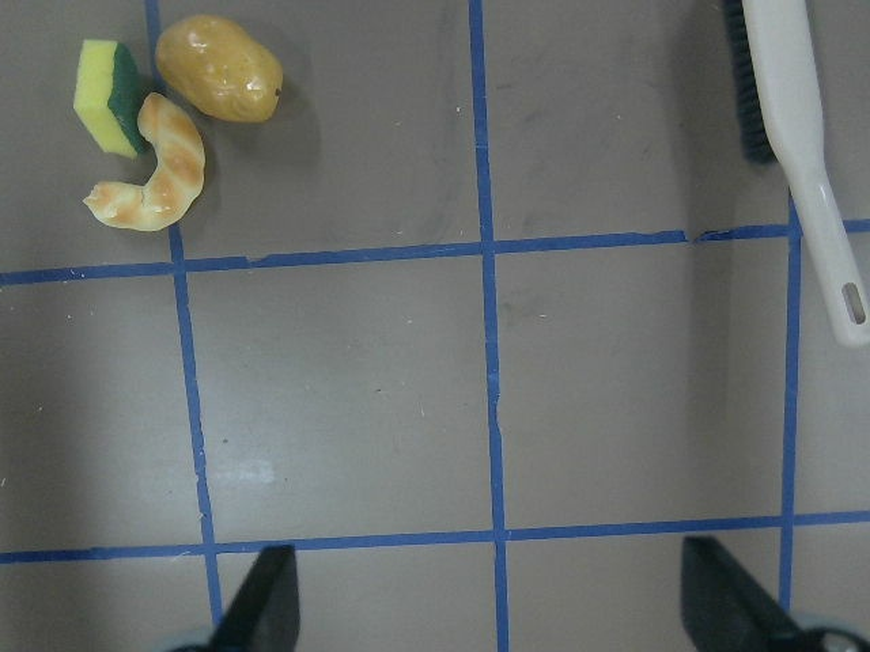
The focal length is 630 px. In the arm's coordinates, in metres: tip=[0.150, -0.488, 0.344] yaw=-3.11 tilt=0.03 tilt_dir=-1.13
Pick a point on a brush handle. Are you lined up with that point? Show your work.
Brush handle: at (778, 26)
Spot straight below the gripper: (461, 366)
Gap right in the image: about 0.213 m
Gap up in the image: about 0.233 m
Image right, in the arm's axes = (cos(yaw), sin(yaw)) = (cos(-3.11), sin(-3.11)) = (-1.000, -0.032)
Image up, in the arm's axes = (-sin(yaw), cos(yaw)) = (0.032, -1.000)
Move = gap right * image right + gap up * image up = 0.213 * (-1.000, -0.032) + 0.233 * (0.032, -1.000) = (-0.206, -0.240) m
Goal = tip + move = (0.150, -0.488) + (-0.206, -0.240) = (-0.056, -0.728) m
Length of the move = sqrt((-0.206)^2 + (-0.240)^2) = 0.316 m
Lined up (within 0.02 m)? 0.316 >= 0.02, so no
